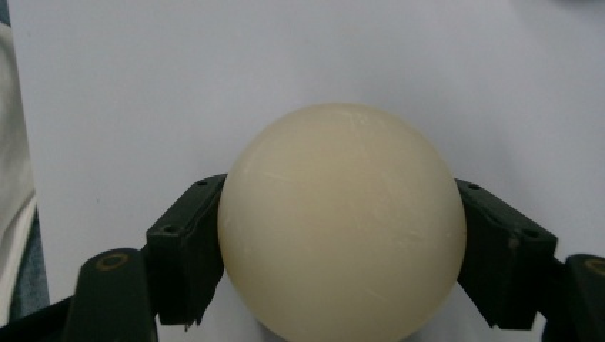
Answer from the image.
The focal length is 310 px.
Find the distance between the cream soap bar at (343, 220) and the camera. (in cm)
6.6
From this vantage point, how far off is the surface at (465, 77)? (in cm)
13.6
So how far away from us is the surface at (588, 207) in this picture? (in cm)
12.3
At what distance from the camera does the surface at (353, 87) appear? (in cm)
13.4
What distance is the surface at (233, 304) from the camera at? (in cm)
11.2
